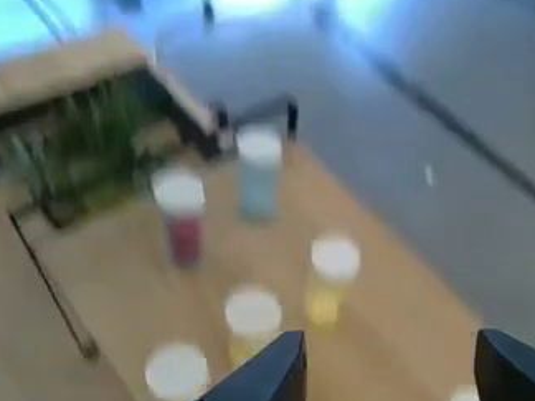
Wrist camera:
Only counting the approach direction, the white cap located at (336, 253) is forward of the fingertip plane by 6.8 inches.
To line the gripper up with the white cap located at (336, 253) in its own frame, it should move 0.7 inches left and 1.6 inches down.
